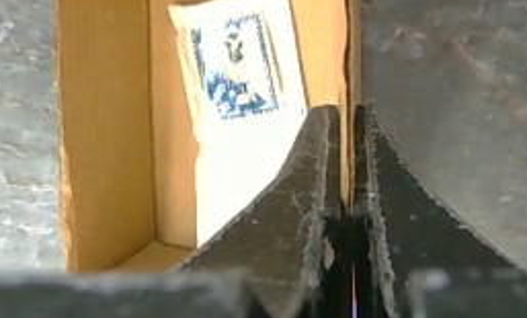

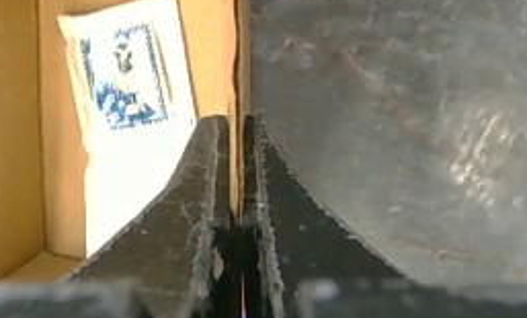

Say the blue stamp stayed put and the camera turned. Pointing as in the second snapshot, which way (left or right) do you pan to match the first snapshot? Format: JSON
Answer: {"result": "left"}
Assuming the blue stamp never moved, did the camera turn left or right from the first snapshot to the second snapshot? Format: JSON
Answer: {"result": "right"}
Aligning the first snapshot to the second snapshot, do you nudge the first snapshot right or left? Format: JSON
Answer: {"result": "left"}
